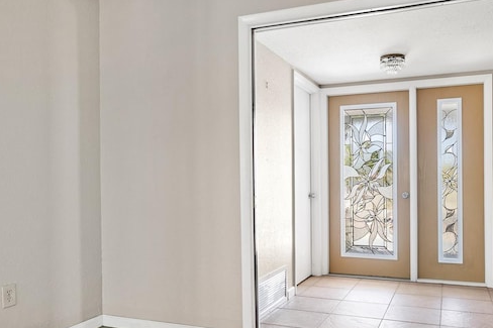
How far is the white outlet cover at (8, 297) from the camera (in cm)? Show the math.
Edges: (8, 284), (9, 307)
Real size ≈ 13.8 cm
Size in pixels = √((9 − 8)² + (307 − 284)²) = 23 px
Focal length ≈ 440 px
Depth = focal length × real size ÷ size in pixels = 440 × 13.8 ÷ 23 = 264.0 cm
